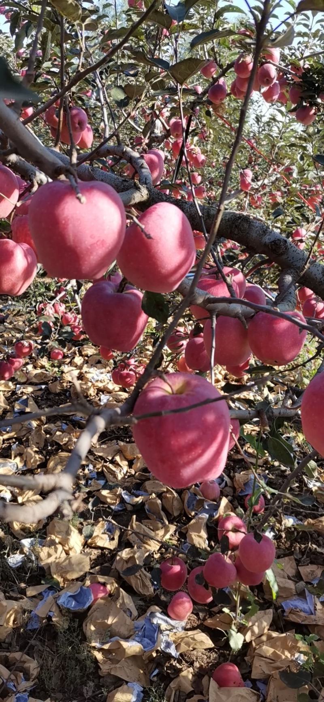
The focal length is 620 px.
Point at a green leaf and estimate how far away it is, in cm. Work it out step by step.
Location: (209, 36)
Opposite edges: (190, 43), (234, 31)
Size in pixels = sqrt((234 - 190)^2 + (43 - 31)^2) = 46 px
Actual size: about 5.5 cm
Distance from the camera = focal length * actual size / size in pixels = 620 * 5.5 / 46 = 74.1 cm
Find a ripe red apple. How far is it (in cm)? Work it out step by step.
Location: (182, 430)
Opposite edges: (172, 373), (191, 484)
Size in pixels = sqrt((191 - 172)^2 + (484 - 373)^2) = 113 px
Actual size: about 9.1 cm
Distance from the camera = focal length * actual size / size in pixels = 620 * 9.1 / 113 = 49.9 cm
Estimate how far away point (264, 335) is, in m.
0.64
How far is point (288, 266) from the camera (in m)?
0.80
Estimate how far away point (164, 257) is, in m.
0.55
